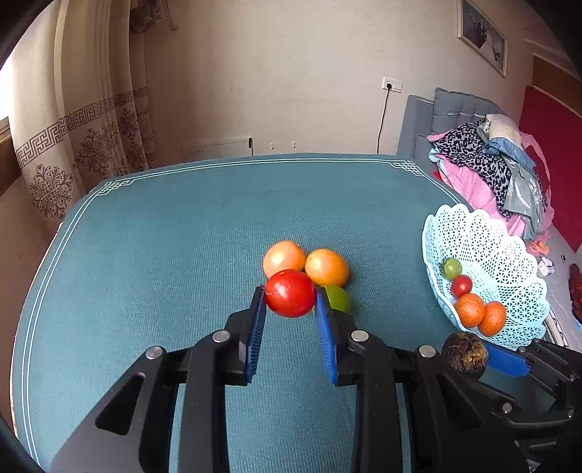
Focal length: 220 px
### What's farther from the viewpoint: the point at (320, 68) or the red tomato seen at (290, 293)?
the point at (320, 68)

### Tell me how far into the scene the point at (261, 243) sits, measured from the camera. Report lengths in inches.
10.1 in

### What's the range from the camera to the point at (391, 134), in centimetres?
142.3 cm

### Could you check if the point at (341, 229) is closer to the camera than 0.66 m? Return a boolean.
true

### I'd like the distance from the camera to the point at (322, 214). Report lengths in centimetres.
30.2 cm

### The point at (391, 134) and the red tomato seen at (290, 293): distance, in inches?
68.0 in

